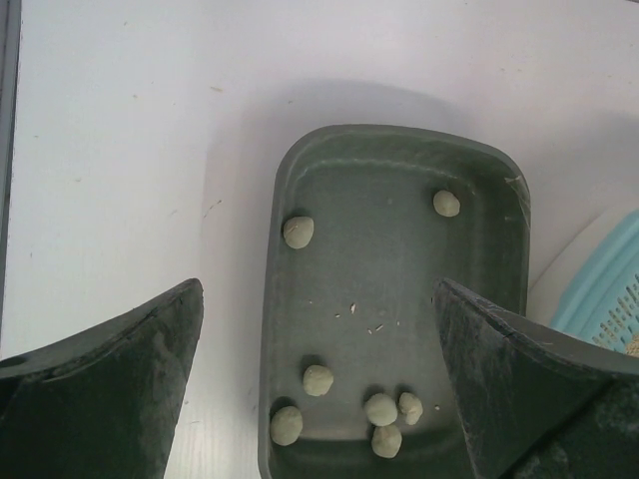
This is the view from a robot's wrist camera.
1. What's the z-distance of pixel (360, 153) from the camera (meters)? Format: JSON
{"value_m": 0.388}
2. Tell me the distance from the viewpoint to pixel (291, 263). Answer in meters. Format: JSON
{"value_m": 0.390}
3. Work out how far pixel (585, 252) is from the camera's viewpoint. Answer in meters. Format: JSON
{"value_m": 0.434}
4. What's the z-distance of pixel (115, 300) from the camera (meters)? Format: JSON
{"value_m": 0.359}
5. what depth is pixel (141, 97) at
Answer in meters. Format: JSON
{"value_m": 0.360}
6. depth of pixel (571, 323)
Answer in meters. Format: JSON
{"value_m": 0.352}
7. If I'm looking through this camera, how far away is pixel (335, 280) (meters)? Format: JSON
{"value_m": 0.403}
